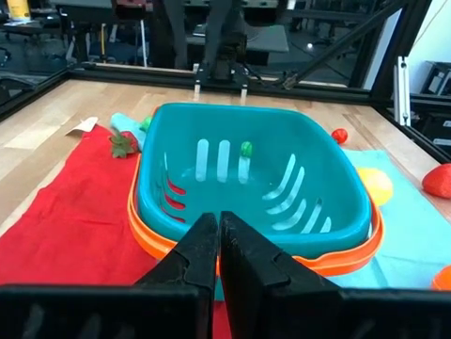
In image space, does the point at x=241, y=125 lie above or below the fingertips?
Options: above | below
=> above
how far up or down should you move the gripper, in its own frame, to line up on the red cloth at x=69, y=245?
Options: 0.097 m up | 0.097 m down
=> 0.097 m down
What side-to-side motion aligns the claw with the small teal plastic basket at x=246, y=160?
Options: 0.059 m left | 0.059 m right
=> 0.059 m right
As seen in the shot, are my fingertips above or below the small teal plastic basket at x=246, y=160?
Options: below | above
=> below
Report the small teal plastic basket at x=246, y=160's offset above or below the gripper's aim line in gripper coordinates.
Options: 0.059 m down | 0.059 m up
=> 0.059 m down
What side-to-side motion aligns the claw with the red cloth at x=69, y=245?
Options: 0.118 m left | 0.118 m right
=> 0.118 m left
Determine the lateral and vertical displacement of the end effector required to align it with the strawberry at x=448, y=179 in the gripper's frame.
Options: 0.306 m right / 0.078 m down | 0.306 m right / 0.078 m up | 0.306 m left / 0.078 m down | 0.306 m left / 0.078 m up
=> 0.306 m right / 0.078 m down
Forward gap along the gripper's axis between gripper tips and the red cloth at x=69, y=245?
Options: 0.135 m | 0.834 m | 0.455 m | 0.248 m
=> 0.135 m
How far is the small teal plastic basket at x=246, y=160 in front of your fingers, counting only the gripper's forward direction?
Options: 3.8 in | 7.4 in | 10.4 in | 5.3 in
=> 10.4 in
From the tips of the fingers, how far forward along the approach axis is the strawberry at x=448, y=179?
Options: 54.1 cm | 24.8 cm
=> 24.8 cm
